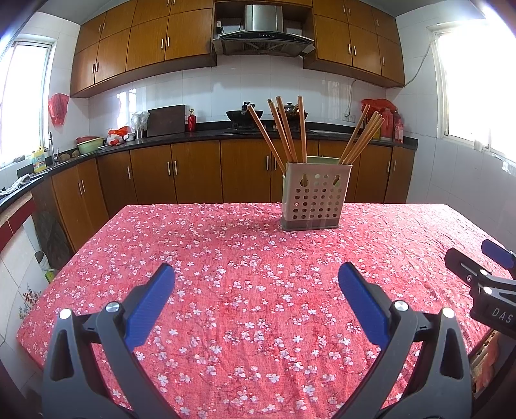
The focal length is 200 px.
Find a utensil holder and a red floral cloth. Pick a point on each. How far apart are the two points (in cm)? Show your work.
Utensil holder: pixel (316, 185), depth: about 37.2 cm
Red floral cloth: pixel (257, 332), depth: about 20.0 cm
Offset across the image: about 22.3 cm
Depth offset = 37.2 - 20.0 = 17.2 cm
Distance = sqrt(offset across the image^2 + depth offset^2) = sqrt(22.3^2 + 17.2^2) = 28.2 cm
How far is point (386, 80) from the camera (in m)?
1.47
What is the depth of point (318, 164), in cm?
35.1
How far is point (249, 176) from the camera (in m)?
1.52
